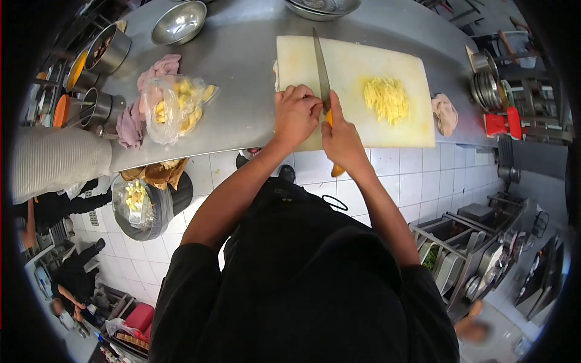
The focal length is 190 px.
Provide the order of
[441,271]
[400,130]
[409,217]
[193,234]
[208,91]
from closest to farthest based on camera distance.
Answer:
1. [193,234]
2. [208,91]
3. [400,130]
4. [441,271]
5. [409,217]

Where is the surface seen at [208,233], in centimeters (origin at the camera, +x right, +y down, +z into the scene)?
(-13.3, 7.4, 25.3)

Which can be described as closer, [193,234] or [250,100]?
[193,234]

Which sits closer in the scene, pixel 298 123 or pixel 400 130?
pixel 298 123

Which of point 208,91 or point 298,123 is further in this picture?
point 208,91

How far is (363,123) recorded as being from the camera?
0.421 metres

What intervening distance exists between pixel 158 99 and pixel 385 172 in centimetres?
152.9

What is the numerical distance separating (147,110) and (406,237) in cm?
63.2

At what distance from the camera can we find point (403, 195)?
4.799ft

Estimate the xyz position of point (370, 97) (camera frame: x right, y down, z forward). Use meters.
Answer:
(0.188, -0.220, 0.407)

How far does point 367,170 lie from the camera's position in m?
0.310

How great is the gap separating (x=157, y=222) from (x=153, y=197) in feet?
0.429

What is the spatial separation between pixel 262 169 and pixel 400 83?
1.419 feet

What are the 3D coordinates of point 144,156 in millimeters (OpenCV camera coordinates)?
(-411, -78, 375)

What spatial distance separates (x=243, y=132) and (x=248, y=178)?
0.520 ft

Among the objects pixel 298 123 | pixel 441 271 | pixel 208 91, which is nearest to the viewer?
pixel 298 123

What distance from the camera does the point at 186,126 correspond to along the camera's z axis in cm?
36.1

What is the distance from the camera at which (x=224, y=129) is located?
407 mm

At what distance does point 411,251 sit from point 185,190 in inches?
50.62

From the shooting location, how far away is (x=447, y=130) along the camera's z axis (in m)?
0.457

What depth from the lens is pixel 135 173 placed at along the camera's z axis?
549mm

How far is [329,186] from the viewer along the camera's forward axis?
138.0 centimetres

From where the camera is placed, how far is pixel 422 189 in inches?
58.70
